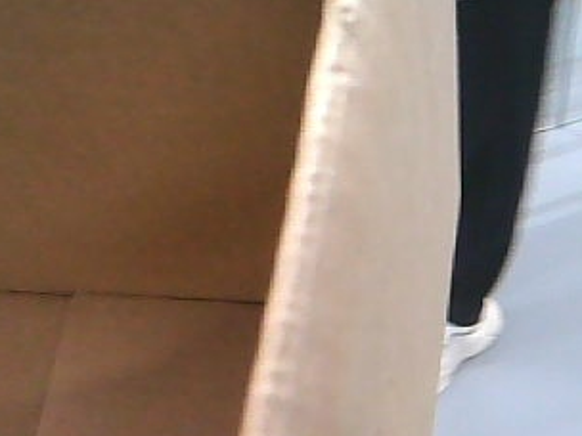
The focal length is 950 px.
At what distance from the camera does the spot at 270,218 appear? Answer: 35.6cm
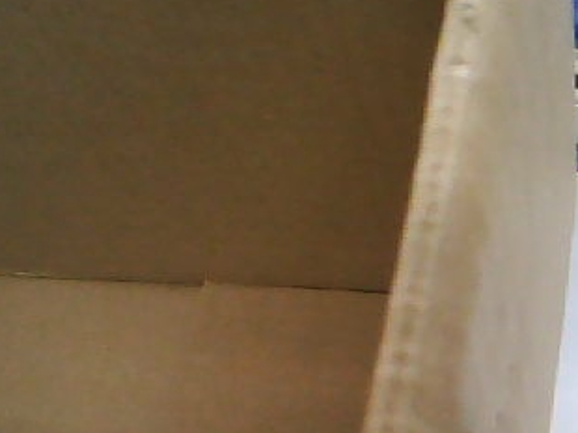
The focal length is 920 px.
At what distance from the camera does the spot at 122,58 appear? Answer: 24.9cm
